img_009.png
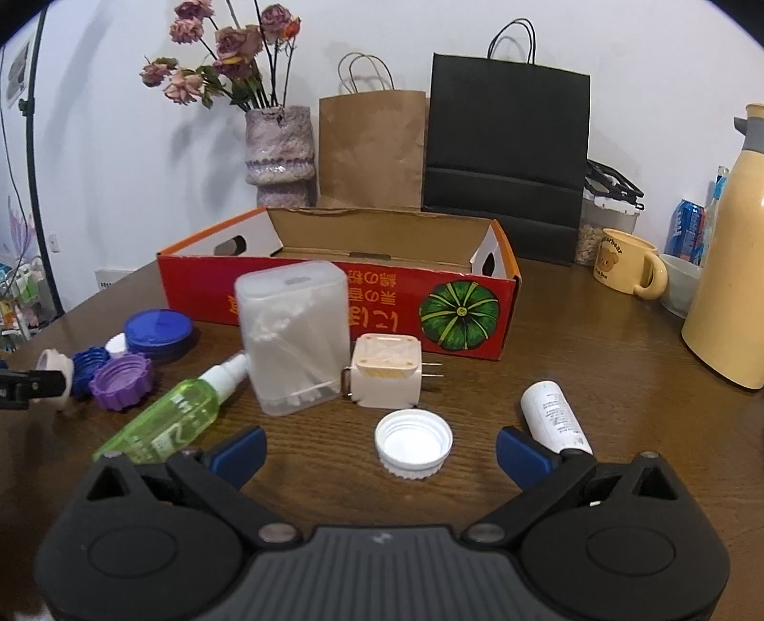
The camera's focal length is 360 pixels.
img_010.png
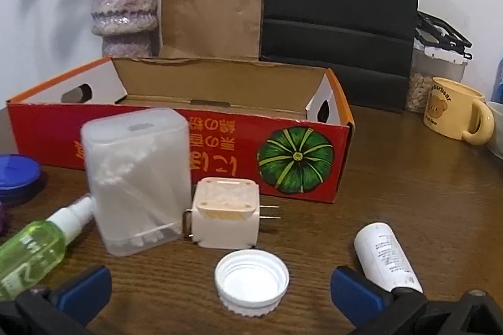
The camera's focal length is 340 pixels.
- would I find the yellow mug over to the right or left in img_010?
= right
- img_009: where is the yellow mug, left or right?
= right
